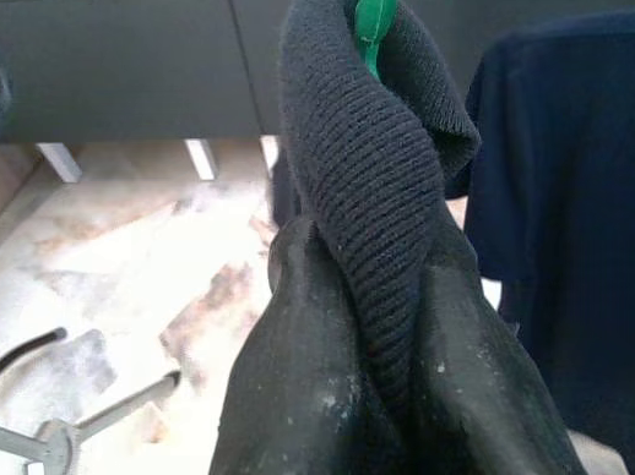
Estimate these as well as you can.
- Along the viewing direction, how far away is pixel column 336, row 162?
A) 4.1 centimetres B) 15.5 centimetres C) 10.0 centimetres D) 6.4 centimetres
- D)
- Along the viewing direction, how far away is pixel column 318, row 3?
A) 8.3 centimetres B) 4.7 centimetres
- A)
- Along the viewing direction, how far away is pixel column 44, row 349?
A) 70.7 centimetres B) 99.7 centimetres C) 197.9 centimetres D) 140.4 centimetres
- B)
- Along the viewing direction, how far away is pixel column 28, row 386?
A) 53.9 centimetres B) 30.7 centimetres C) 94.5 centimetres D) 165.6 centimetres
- C)
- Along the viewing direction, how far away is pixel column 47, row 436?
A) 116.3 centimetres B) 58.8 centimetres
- B)
